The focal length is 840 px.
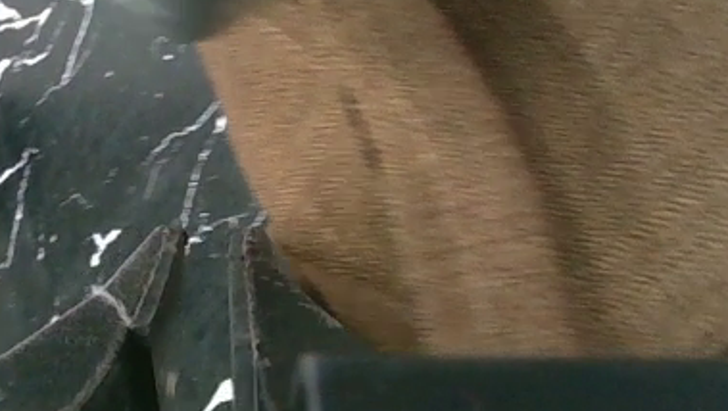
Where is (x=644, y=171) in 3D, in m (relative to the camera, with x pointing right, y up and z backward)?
(0.045, 0.006, -0.144)

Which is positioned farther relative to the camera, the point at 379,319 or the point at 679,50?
the point at 379,319

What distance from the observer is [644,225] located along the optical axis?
5.65 inches

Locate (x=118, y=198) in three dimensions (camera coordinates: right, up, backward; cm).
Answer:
(-7.5, 0.2, -24.6)

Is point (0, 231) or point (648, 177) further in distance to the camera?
point (0, 231)

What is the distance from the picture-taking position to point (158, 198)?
0.768 feet

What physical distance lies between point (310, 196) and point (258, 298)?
0.085 meters

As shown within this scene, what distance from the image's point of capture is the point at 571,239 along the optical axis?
151 millimetres

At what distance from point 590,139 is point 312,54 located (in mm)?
68

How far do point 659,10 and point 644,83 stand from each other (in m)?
0.013

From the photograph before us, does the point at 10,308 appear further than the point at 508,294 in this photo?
Yes

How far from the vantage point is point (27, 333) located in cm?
27.0

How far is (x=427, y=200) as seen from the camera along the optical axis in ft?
0.555

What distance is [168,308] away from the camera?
0.121 metres

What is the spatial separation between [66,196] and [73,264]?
23 mm

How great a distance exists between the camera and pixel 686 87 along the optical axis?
5.61 inches

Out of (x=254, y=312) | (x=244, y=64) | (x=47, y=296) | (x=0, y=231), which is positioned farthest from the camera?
(x=0, y=231)

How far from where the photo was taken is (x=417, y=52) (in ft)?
0.565

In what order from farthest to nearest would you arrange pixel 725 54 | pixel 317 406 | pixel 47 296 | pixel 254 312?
pixel 47 296
pixel 725 54
pixel 254 312
pixel 317 406

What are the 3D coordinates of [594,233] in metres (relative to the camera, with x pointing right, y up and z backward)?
(0.038, -0.004, -0.149)

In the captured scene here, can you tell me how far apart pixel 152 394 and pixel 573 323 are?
0.254 feet

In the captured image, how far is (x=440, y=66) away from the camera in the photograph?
16.9 cm

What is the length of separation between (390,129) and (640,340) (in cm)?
6.3
